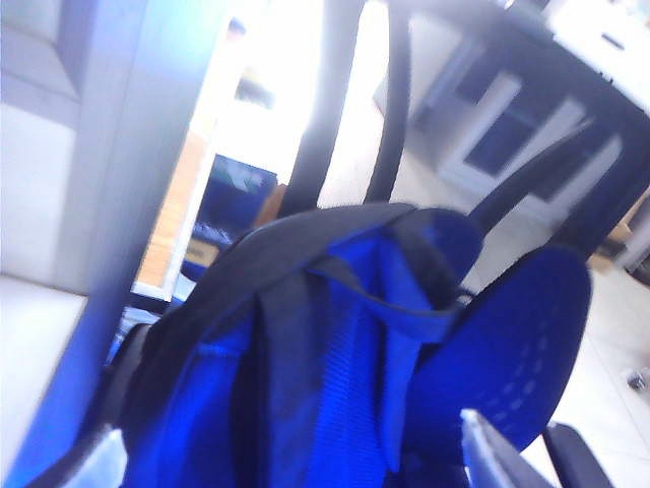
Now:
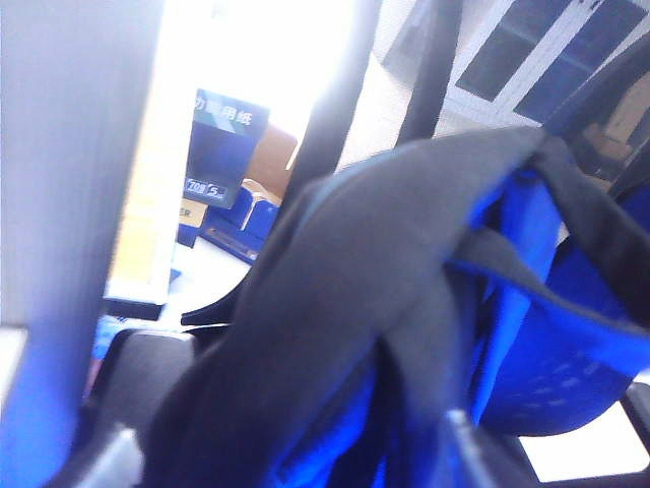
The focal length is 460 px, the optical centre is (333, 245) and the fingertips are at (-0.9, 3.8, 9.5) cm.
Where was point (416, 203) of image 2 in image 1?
[291, 240]
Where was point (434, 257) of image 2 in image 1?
[294, 265]
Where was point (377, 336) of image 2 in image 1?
[253, 292]
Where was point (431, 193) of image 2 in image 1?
[301, 236]
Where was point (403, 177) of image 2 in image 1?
[291, 227]
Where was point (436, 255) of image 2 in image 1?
[295, 264]
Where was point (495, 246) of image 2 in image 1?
[336, 265]
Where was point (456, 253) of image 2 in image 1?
[310, 265]
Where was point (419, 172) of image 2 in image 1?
[301, 225]
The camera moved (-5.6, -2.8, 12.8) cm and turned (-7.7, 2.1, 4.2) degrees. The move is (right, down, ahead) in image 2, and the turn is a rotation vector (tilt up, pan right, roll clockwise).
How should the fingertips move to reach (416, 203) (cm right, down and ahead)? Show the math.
In image 1: (291, 240)
Lens distortion: small
With the camera's turn undone = (291, 240) rotated by (7.7, -2.1, -4.2) degrees = (271, 181)
Shift in x = 271 - 416 = -145 px
Pixels from centre = 271 - 333 = -62 px
Depth = (focal length * move right - pixels from centre * move ahead) / shift = (460 * (-5.6) - (-62) * 12.8) / (-145) = (-2576 - (-793.6)) / (-145) = -1782.4 / (-145) = 12.3 cm
Right of the camera = (x - centre x) * depth / focal length = (416 - 333) * 12.3 / 460 = 2.2 cm
Down from the camera = (y - centre y) * depth / focal length = (203 - 245) * 12.3 / 460 = -1.1 cm
From the fingertips = (right, down, depth) - fingertips = (2.2, -1.1, 12.3) - (-0.9, 3.8, 9.5) = (3.1, -4.9, 2.8) cm
Between the fingers? no
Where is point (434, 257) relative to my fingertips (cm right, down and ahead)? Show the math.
In image 1: (294, 265)
Lens distortion: small
With the camera's turn undone = (294, 265) rotated by (7.7, -2.1, -4.2) degrees = (276, 207)
Shift in x = 276 - 434 = -158 px
Pixels from centre = 276 - 333 = -57 px
Depth = (focal length * move right - pixels from centre * move ahead) / shift = (460 * (-5.6) - (-57) * 12.8) / (-158) = (-2576 - (-729.6)) / (-158) = -1846.4 / (-158) = 11.7 cm
Right of the camera = (x - centre x) * depth / focal length = (434 - 333) * 11.7 / 460 = 2.6 cm
Down from the camera = (y - centre y) * depth / focal length = (257 - 245) * 11.7 / 460 = 0.3 cm
From the fingertips = (right, down, depth) - fingertips = (2.6, 0.3, 11.7) - (-0.9, 3.8, 9.5) = (3.5, -3.5, 2.2) cm
Between the fingers? no
